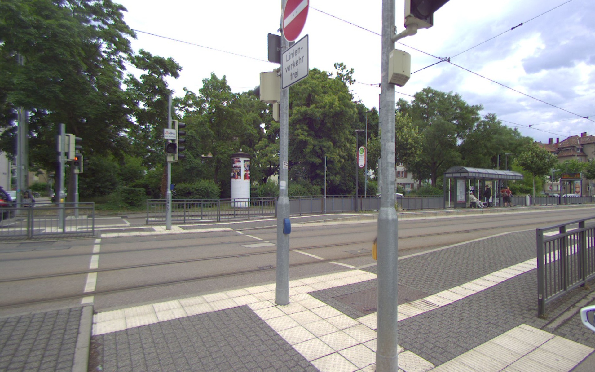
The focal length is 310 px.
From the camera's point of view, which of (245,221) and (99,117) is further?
(99,117)

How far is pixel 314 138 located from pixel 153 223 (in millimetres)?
16711

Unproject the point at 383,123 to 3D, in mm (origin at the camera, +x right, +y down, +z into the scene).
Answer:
(639, -475, 2341)

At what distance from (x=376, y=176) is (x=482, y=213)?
19363mm

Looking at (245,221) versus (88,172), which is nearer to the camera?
(245,221)

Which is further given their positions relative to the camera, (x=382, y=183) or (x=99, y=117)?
(x=99, y=117)

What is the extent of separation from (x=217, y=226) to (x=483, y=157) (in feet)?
125

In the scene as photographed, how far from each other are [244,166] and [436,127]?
77.7ft

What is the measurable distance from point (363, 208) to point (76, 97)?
51.3ft

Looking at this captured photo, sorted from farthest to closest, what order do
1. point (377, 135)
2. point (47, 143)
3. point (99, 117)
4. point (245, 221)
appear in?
point (47, 143), point (99, 117), point (245, 221), point (377, 135)

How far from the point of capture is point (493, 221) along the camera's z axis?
14.1m

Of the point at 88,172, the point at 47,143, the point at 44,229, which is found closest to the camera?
the point at 44,229

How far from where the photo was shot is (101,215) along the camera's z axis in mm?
16033

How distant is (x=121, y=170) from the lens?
3287 cm

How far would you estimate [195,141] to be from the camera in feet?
77.9

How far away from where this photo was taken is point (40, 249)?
6.97m

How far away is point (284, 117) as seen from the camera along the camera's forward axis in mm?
3841

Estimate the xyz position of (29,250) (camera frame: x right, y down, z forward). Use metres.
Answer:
(-6.03, 1.32, 6.81)

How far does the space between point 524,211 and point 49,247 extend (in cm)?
2418

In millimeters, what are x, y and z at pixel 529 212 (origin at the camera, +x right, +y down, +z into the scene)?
(14869, 1492, 19787)

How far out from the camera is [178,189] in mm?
20949

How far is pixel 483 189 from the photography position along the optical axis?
78.9 ft

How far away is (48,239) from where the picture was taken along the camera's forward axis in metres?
8.15
